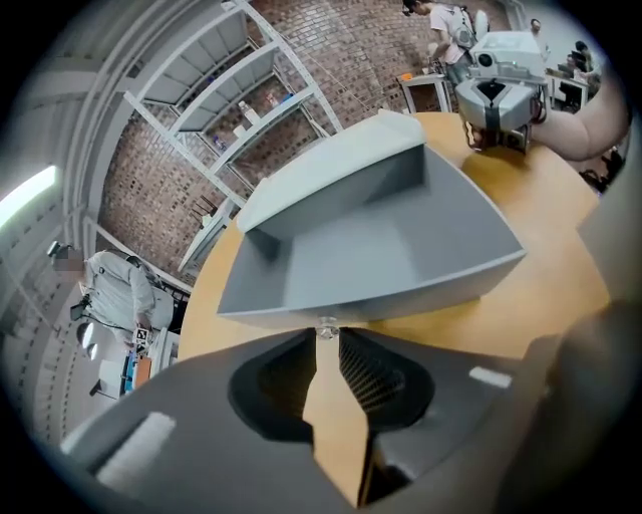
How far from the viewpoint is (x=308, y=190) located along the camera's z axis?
5.79 inches

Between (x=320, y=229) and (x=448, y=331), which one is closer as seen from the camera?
(x=448, y=331)

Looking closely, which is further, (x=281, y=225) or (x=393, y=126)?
(x=281, y=225)

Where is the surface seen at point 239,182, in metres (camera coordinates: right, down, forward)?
(-0.945, -0.823, 1.488)

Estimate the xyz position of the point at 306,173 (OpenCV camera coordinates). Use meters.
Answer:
(-0.020, -0.097, 0.167)

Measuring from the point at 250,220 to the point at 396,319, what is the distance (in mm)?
205

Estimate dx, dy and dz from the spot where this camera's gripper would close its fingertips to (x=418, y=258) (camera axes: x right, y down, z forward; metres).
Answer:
(0.080, -0.050, 0.015)

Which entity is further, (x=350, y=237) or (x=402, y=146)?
(x=350, y=237)

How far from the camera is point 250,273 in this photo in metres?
0.187

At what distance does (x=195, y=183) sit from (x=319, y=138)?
1.474m

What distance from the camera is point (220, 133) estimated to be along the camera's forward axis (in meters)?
1.097

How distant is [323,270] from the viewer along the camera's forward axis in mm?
180

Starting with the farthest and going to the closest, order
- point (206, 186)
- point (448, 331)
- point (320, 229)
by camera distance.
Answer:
1. point (206, 186)
2. point (320, 229)
3. point (448, 331)

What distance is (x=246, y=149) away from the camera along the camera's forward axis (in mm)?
1265

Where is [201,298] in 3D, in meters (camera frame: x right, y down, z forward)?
(-0.386, 0.139, 0.394)

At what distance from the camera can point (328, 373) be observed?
0.124 m

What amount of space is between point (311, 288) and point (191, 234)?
2.383 m

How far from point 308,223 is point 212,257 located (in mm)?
519

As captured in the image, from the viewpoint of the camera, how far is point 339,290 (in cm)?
15.6

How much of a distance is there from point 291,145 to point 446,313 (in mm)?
1789

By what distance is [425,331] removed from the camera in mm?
101

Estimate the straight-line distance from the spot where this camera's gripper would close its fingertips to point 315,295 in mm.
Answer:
63

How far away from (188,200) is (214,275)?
5.855ft

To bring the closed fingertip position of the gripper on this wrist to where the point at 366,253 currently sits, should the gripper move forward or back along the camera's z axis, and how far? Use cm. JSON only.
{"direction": "forward", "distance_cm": 4.7}

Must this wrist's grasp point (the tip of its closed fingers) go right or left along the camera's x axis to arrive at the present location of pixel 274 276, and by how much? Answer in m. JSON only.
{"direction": "left", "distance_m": 0.078}

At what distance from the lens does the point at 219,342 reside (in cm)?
23.8

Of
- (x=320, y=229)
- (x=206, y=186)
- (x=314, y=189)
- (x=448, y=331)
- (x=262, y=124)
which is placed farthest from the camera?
(x=206, y=186)
